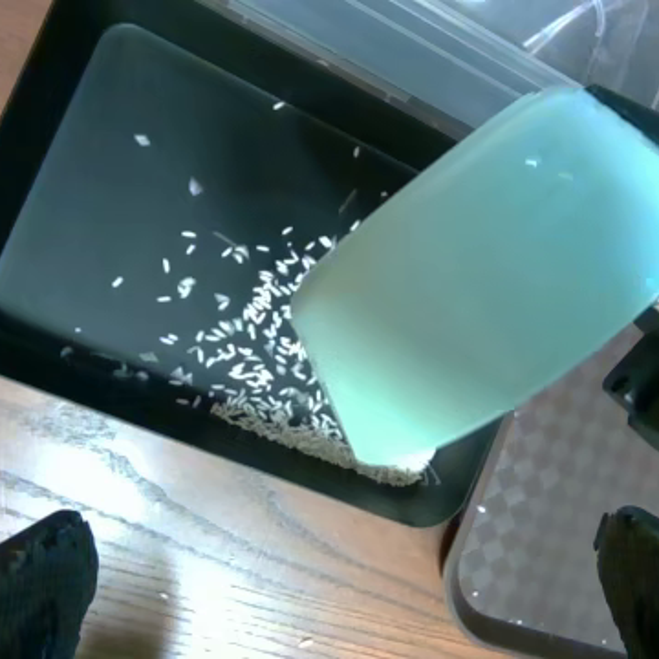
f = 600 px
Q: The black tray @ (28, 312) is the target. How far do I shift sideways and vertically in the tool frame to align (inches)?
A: Move 6.2 inches to the left and 1.9 inches down.
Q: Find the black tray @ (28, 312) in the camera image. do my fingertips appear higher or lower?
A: The fingertips are lower in the camera image.
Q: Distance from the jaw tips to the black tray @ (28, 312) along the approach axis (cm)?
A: 19.8 centimetres forward.
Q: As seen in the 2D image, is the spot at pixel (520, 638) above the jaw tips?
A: No.
